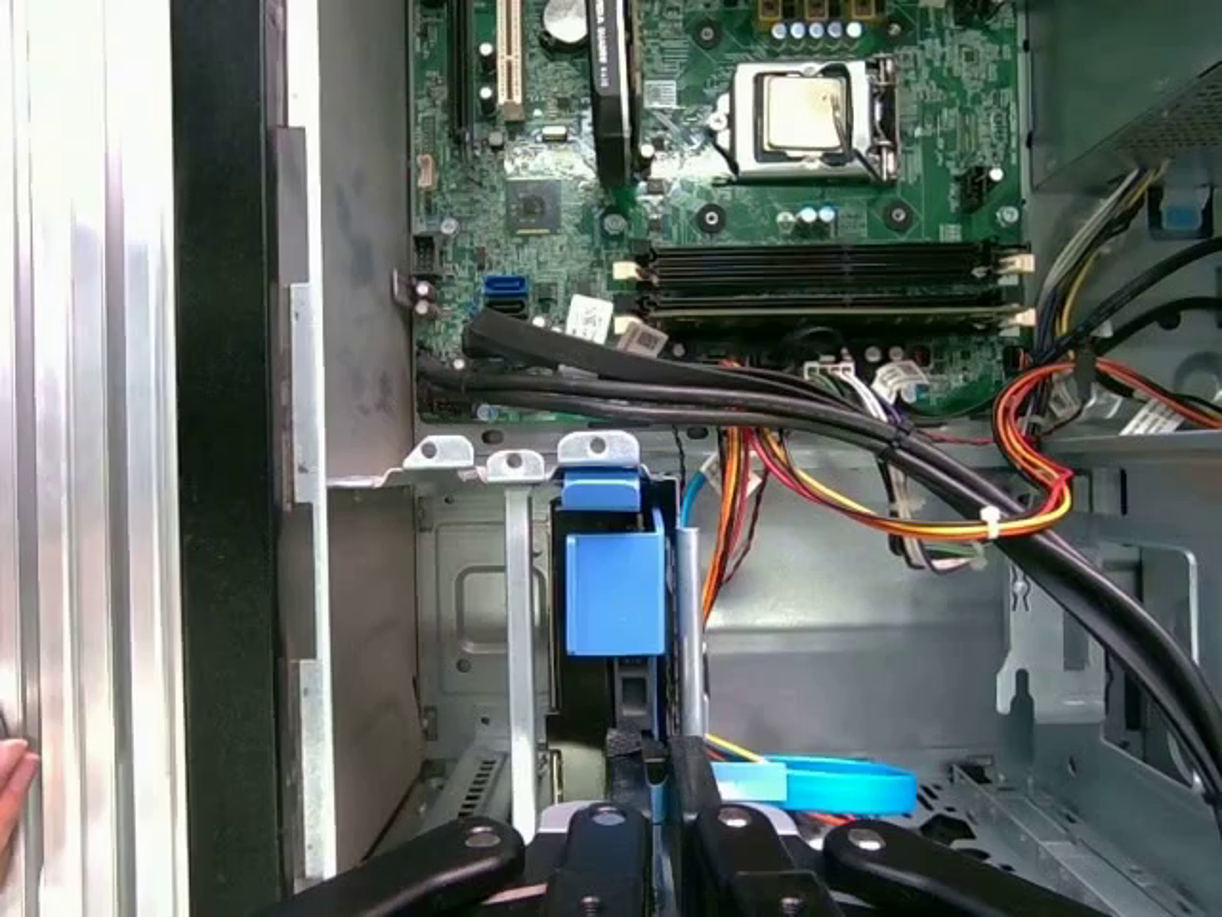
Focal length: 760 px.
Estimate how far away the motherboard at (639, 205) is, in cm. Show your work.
Real size ~ 24.3 cm
Edge pixels: (413, 205), (1020, 205)
Size in the image = 1020 - 413 = 607 px
Depth = focal length * real size / size in the image = 760 * 24.3 / 607 = 30.4 cm
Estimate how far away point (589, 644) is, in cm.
15.9
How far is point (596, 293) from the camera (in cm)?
30.1
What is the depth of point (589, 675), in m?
0.165
